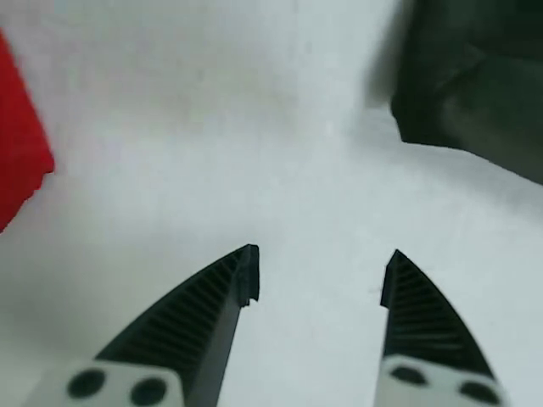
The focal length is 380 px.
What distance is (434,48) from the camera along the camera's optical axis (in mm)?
137

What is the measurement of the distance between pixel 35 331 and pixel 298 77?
0.639ft

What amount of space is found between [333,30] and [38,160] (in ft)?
0.47

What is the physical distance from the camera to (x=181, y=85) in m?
0.16

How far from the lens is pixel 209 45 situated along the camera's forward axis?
6.12 inches

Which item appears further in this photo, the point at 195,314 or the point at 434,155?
the point at 434,155

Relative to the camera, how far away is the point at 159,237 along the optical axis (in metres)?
0.19

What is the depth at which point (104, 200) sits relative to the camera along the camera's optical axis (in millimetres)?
181

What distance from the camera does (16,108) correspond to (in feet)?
0.55

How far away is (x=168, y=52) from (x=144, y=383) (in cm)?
12.9

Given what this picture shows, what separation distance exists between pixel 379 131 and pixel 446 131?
0.120 feet

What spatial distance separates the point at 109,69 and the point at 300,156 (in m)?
0.09

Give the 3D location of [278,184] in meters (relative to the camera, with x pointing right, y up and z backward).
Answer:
(-0.001, 0.009, -0.176)

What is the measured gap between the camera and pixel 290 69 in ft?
0.52

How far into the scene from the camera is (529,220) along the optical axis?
179 millimetres

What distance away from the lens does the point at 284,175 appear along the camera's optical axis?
0.17 meters

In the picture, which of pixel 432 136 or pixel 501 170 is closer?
pixel 432 136

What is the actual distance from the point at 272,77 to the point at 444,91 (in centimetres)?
6.7

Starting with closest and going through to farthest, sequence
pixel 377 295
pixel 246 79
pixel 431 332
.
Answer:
pixel 431 332 < pixel 246 79 < pixel 377 295

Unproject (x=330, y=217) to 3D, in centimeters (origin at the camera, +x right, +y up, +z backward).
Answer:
(2.4, -0.6, -18.1)

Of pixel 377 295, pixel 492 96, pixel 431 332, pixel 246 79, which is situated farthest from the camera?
pixel 377 295

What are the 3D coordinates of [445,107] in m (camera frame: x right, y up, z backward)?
(0.057, 0.034, -0.133)

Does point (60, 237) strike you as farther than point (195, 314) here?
Yes
